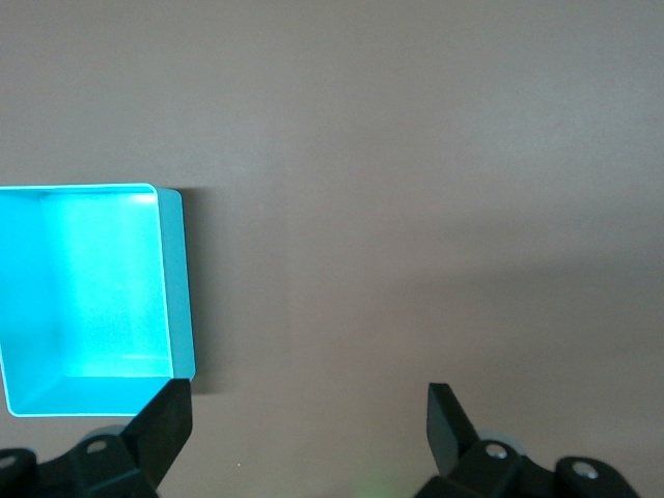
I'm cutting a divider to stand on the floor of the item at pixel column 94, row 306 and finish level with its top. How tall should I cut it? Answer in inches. roughly 3.5 in
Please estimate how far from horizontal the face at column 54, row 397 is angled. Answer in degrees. roughly 86°
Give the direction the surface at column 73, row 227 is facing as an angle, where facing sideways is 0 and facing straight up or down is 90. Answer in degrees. roughly 90°
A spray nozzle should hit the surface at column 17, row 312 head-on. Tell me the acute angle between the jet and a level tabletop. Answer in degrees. roughly 4°
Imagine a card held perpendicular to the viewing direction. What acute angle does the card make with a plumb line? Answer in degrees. roughly 82°
